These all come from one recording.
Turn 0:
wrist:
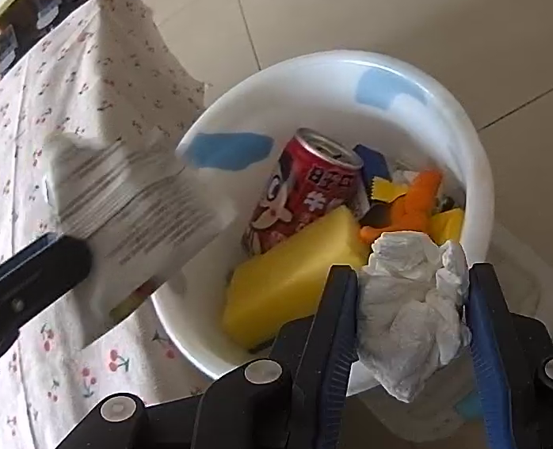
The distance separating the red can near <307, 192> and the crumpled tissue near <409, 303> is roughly 19.2 centimetres.
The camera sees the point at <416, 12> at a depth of 63.8 centimetres.
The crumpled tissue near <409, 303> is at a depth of 10.7 centimetres.
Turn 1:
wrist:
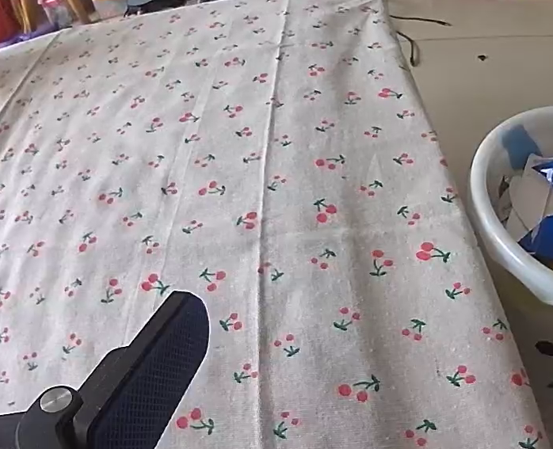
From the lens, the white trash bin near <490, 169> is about 30.1 centimetres away.
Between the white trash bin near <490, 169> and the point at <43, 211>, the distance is 32.4 centimetres.
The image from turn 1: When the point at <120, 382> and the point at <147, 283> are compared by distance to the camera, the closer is the point at <120, 382>.
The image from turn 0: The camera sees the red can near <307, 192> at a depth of 29.5 centimetres.
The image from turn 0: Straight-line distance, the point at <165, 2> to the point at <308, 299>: 92.2 centimetres.
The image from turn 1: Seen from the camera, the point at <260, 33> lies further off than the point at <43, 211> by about 10.0 centimetres.
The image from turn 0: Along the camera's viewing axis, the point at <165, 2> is 97.5 centimetres out.
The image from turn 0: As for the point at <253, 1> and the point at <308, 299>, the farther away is the point at <253, 1>.
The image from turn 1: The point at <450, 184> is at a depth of 28.6 centimetres.
